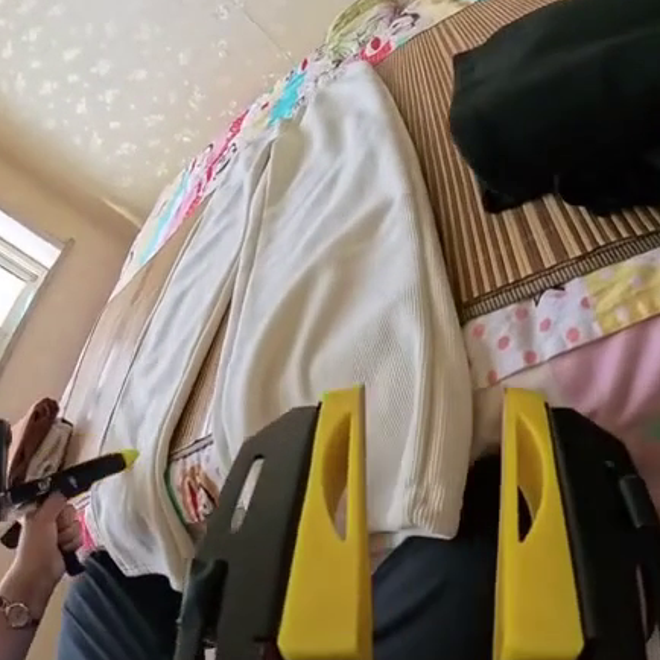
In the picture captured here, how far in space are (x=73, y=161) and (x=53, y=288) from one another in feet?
1.99

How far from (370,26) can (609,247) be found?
1.14 metres

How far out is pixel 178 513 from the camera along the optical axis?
15.82 inches

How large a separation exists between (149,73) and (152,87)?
61mm

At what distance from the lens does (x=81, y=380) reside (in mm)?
1206

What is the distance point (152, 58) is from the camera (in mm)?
1490

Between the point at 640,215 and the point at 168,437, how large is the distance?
1.553 ft

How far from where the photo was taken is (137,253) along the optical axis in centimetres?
155.7

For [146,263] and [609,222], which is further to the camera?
[146,263]

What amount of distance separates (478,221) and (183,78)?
5.591 ft

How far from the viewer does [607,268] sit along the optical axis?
20.9cm

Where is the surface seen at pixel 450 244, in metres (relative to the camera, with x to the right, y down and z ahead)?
(0.092, -0.069, 0.322)

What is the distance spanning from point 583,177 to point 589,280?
0.229 feet

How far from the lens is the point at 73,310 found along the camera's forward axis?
1836 millimetres

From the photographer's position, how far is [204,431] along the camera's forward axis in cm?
40.7

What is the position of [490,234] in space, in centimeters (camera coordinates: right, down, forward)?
(11.4, -7.2, 29.5)

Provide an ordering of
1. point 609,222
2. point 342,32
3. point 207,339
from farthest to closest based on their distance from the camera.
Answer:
point 342,32 → point 207,339 → point 609,222

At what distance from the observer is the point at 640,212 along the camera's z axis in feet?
0.69

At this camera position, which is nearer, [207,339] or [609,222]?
[609,222]

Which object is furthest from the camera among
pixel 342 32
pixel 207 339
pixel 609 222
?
pixel 342 32

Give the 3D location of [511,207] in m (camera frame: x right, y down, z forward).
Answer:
(0.129, -0.094, 0.291)

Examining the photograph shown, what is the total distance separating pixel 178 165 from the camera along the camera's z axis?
1866mm
